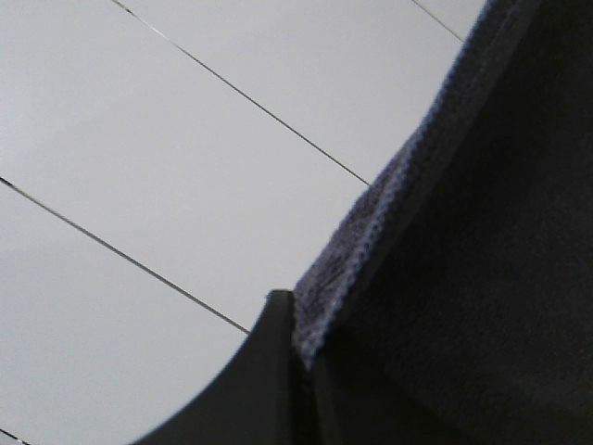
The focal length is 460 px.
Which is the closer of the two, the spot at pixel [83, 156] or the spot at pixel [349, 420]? spot at pixel [349, 420]
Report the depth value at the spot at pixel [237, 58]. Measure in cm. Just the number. 70.8
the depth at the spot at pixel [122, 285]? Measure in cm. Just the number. 69.2
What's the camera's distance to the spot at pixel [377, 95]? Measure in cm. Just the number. 74.5
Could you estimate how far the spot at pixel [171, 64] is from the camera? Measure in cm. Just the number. 69.1
